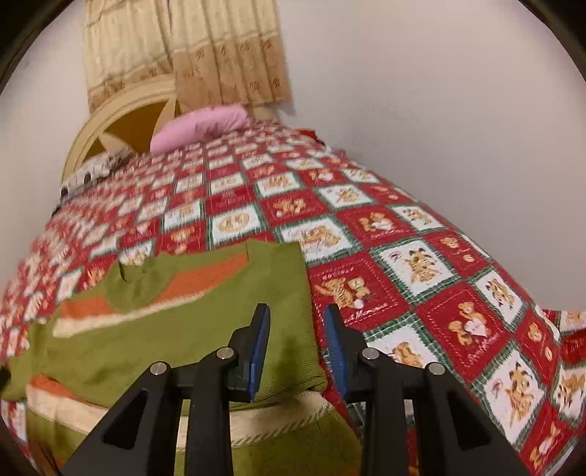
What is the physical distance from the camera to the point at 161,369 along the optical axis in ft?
0.202

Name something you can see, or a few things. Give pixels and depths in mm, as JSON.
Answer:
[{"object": "sweater", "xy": [164, 329], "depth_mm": 189}, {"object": "white wall", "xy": [458, 129], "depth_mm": 750}]

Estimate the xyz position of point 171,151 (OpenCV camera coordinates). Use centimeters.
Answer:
(-59.5, -48.0, 87.8)

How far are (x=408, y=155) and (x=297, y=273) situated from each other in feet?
4.382

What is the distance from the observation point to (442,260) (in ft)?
0.759

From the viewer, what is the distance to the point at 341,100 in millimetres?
1477

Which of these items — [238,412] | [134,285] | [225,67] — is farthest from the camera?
[225,67]

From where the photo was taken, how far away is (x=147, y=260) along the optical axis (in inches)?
11.12

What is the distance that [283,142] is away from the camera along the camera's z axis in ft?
2.290

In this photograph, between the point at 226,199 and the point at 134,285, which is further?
the point at 226,199

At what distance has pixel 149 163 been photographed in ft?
2.739

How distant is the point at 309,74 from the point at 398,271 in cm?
171.4

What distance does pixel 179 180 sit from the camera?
538mm

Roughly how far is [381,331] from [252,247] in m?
0.174

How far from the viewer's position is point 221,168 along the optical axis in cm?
54.6

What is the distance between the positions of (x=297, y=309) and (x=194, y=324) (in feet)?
0.328

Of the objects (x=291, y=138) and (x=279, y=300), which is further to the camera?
(x=291, y=138)

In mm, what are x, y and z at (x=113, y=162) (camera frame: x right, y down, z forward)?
(-1096, -540, 937)
